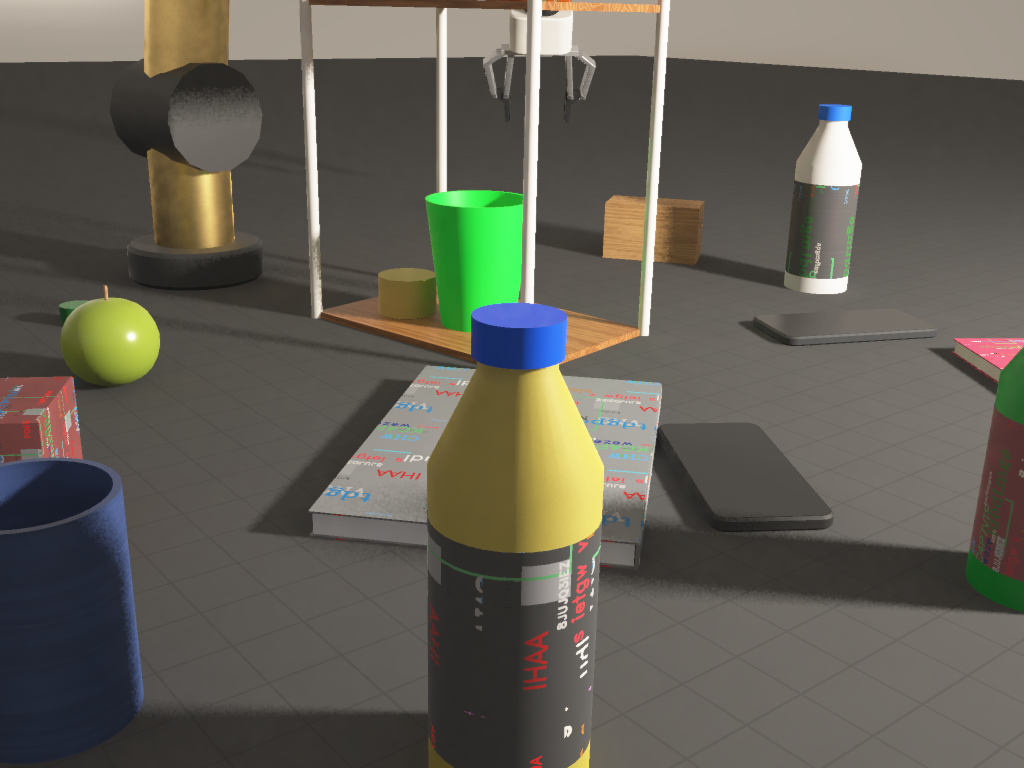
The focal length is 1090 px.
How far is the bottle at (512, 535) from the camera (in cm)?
35.3
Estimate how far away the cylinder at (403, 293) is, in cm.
92.1
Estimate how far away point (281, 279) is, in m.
1.081
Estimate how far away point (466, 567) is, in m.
0.342
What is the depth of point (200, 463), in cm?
64.6
